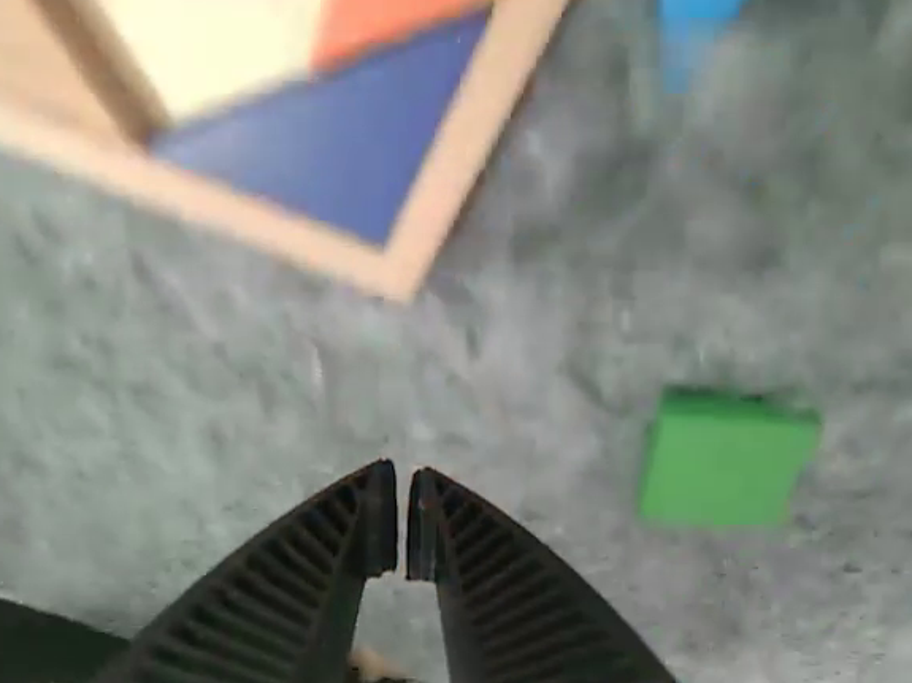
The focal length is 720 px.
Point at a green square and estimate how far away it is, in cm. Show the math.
Pixel: (728, 455)
Edge pixels: (646, 451), (799, 473)
Span in pixels = sqrt((799 - 646)^2 + (473 - 451)^2) = 155 px
Real span: about 3.7 cm
Distance from the camera = focal length * real span / span in pixels = 720 * 3.7 / 155 = 17.2 cm
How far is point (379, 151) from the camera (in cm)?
13.4
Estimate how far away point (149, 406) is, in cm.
19.1
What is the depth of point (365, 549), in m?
0.113
